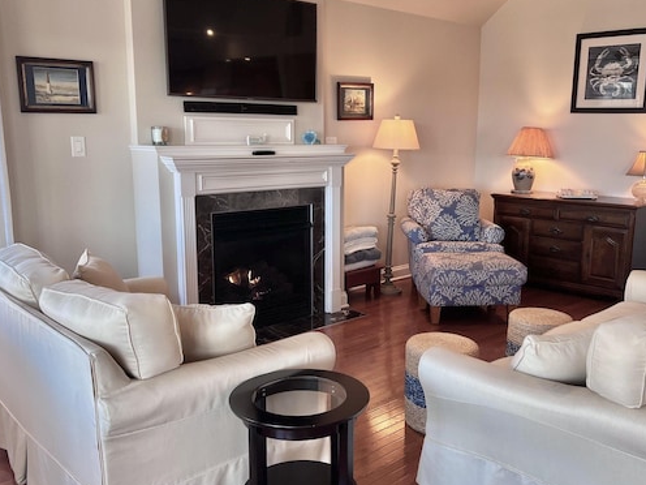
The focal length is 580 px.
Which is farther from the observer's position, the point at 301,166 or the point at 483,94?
the point at 483,94

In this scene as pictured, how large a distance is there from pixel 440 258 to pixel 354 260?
778 mm

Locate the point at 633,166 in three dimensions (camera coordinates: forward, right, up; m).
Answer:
(4.94, 2.69, 0.66)

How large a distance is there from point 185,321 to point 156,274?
169cm

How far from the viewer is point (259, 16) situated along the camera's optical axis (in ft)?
13.3

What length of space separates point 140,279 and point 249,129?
154 centimetres

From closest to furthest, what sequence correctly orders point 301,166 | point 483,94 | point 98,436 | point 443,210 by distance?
point 98,436 → point 301,166 → point 443,210 → point 483,94

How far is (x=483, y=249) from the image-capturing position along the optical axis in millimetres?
4734

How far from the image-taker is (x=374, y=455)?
8.55 ft

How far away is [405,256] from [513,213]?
1.11m

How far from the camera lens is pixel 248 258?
4172 millimetres

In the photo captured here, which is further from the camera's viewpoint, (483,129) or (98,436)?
(483,129)

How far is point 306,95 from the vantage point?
14.5 feet

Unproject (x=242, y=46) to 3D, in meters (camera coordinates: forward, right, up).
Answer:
(4.00, -0.55, 1.34)

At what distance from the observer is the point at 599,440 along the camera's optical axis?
5.55 feet

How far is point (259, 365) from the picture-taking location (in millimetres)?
2038

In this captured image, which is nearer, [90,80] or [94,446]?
[94,446]

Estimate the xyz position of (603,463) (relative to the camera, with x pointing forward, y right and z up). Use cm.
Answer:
(170, 83, -66)

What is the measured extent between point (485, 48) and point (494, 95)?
19.6 inches

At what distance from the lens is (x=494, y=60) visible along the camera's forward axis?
596 cm

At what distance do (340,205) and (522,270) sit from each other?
4.83ft

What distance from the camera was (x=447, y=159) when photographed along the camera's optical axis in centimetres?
592

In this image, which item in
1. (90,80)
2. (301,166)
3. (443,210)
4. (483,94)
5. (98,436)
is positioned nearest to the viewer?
(98,436)
